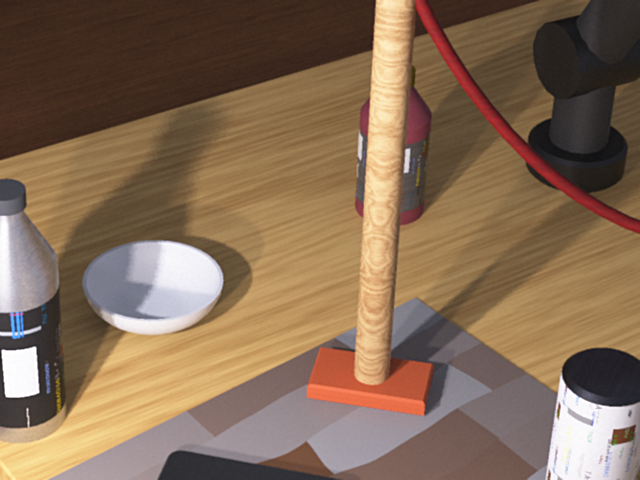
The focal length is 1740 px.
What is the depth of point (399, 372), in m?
1.41
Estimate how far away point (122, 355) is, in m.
1.44
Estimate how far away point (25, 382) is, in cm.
131.6
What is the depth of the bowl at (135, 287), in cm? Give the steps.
Physical size ≈ 11.6 cm
Endpoints: (83, 287), (221, 287)
Size in the image = 221 - 83 = 138 px
Depth = focal length · physical size / size in the image = 1740 · 11.6 / 138 = 146.3 cm
